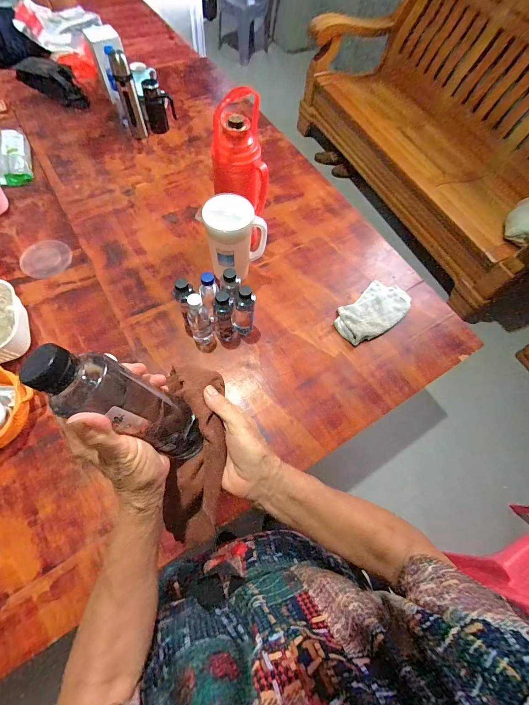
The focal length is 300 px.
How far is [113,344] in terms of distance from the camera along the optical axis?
835 mm

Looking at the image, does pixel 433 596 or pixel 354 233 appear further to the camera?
pixel 354 233

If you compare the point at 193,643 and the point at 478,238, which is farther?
the point at 478,238

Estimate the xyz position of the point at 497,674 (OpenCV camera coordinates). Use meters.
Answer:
(0.136, 0.188, 0.177)

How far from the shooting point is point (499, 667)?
7.05 inches

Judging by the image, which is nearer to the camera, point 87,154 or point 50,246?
point 50,246

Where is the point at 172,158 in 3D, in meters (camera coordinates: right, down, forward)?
(-0.350, -0.743, 1.163)

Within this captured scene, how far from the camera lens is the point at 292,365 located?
0.829 metres

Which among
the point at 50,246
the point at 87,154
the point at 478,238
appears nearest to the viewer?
the point at 50,246

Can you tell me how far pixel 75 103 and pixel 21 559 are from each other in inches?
64.53

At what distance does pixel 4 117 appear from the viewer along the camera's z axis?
3.919 feet

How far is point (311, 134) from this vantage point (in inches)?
79.20

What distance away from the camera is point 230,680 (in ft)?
0.707

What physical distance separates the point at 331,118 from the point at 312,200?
1172mm

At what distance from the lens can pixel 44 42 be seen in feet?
4.247

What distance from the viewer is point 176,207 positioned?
104.5cm

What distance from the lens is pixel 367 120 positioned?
1.747 meters

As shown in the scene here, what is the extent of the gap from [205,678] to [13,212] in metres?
1.331

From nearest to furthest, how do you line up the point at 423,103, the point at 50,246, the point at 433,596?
the point at 433,596 → the point at 50,246 → the point at 423,103

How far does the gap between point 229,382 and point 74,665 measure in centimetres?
59.5

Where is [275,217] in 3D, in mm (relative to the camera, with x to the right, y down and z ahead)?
(39, -466, 1047)

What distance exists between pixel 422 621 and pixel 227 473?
0.191 m

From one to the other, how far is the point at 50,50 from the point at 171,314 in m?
1.419
